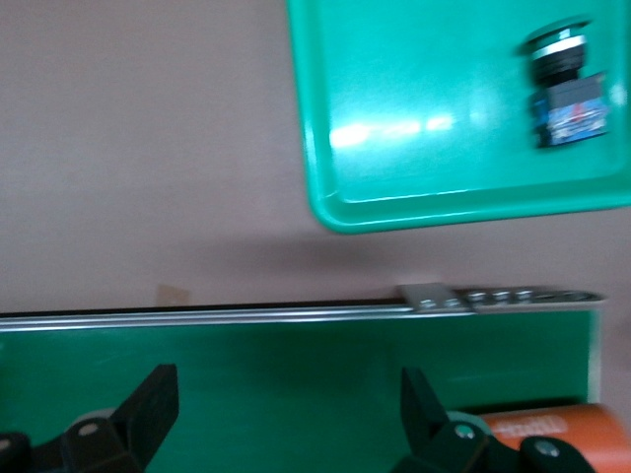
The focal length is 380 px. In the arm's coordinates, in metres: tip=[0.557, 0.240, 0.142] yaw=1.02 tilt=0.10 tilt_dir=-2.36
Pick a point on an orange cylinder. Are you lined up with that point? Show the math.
Orange cylinder: pixel (588, 426)
Spot straight below the gripper: (312, 321)
Error right in the picture ≈ 0.162 m
Error up in the picture ≈ -0.058 m
Picture right, in the arm's axes = (cos(yaw), sin(yaw)) = (cos(1.02), sin(1.02)) = (0.523, 0.852)
Picture up, in the arm's axes = (-sin(yaw), cos(yaw)) = (-0.852, 0.523)
Move = error right * picture right + error up * picture up = 0.162 * (0.523, 0.852) + (-0.058) * (-0.852, 0.523) = (0.134, 0.108) m
New position = tip + move = (0.557, 0.240) + (0.134, 0.108) = (0.691, 0.348) m
Distance to move = sqrt(0.134^2 + 0.108^2) = 0.172 m
Lined up (within 0.02 m)? 0.172 >= 0.02, so no
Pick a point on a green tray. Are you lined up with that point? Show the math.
Green tray: pixel (415, 89)
Spot straight below the gripper: (312, 321)
Error right in the picture ≈ 0.073 m
Error up in the picture ≈ 0.158 m
Picture right, in the arm's axes = (cos(yaw), sin(yaw)) = (cos(1.02), sin(1.02)) = (0.523, 0.852)
Picture up, in the arm's axes = (-sin(yaw), cos(yaw)) = (-0.852, 0.523)
Move = error right * picture right + error up * picture up = 0.073 * (0.523, 0.852) + 0.158 * (-0.852, 0.523) = (-0.096, 0.145) m
New position = tip + move = (0.557, 0.240) + (-0.096, 0.145) = (0.461, 0.385) m
Distance to move = sqrt((-0.096)^2 + 0.145^2) = 0.174 m
Lined up (within 0.02 m)? 0.174 >= 0.02, so no
